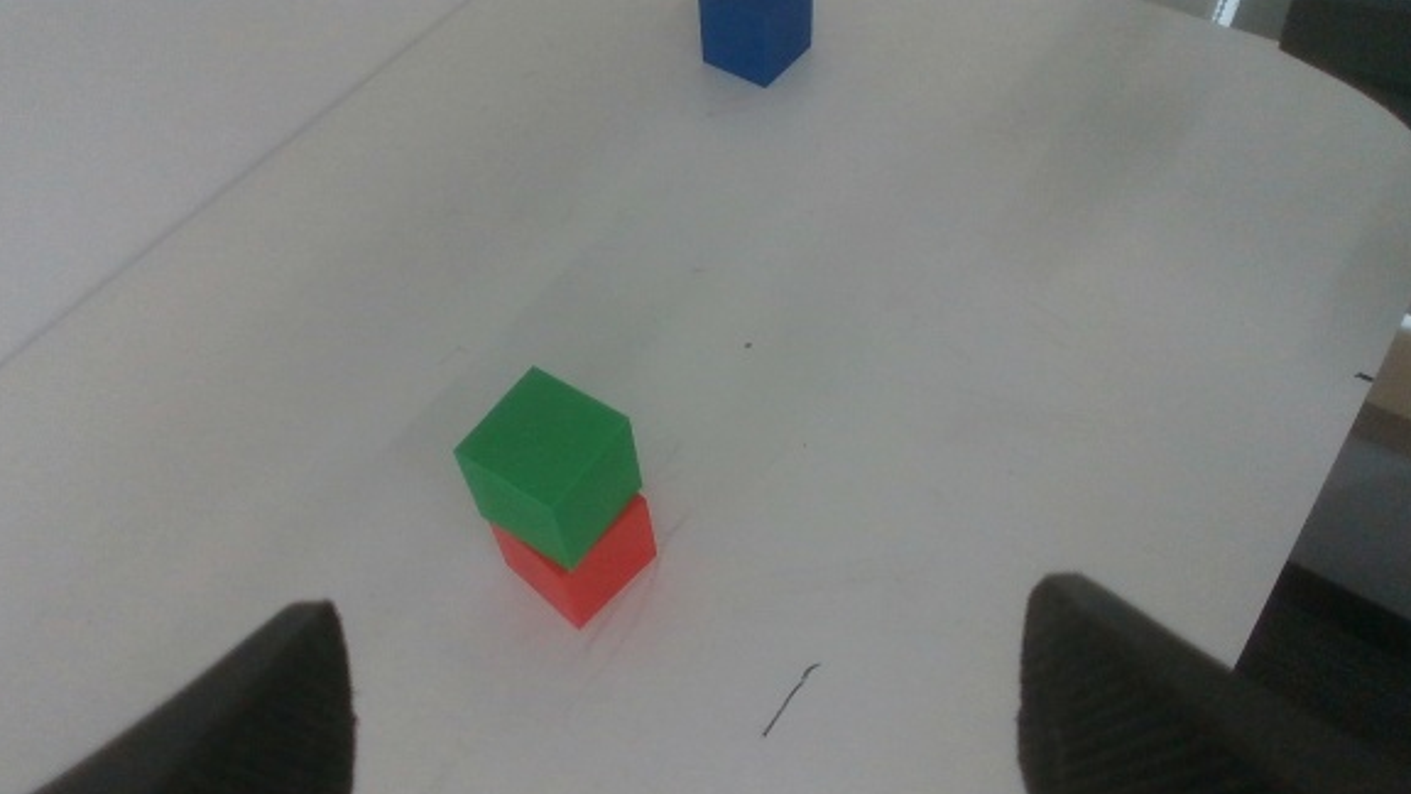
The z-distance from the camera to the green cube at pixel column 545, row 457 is 42.1cm.
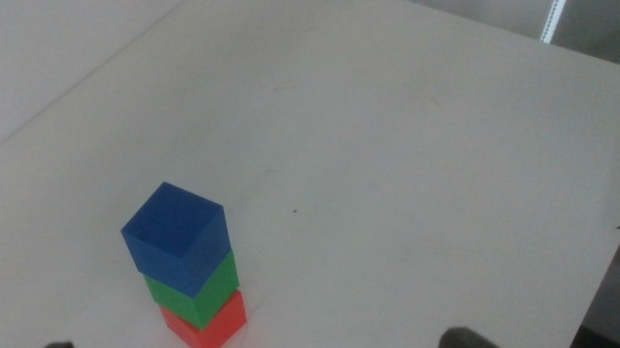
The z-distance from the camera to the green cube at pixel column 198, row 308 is 42.4cm.
